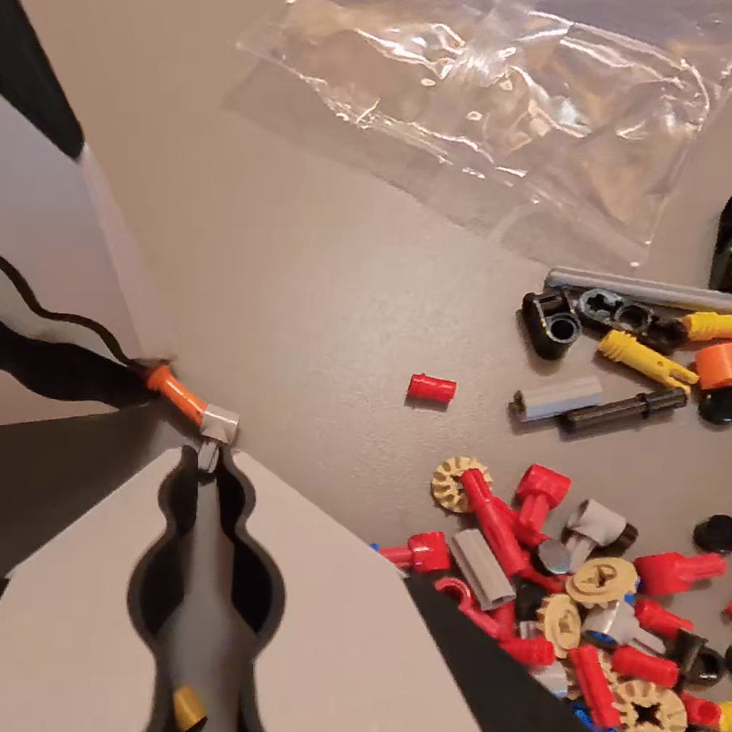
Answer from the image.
Question: Camera distance of point (719, 35)?
Answer: 20.3 cm.

Question: Tell me: point (583, 638) or point (291, 376), which is nearer the camera?
Answer: I'd say point (583, 638).

Question: If I'm looking through this camera, how far away is point (586, 283)?
Answer: 17.2 cm, roughly.

Question: From this vantage point, how far off is point (527, 128)?
Answer: 18.4 cm.

Question: How far does the camera sit from point (672, 224)?
Answer: About 18.5 cm from the camera.

Question: What distance is there between point (586, 283) and point (527, 128)?
Answer: Close to 4.1 cm.

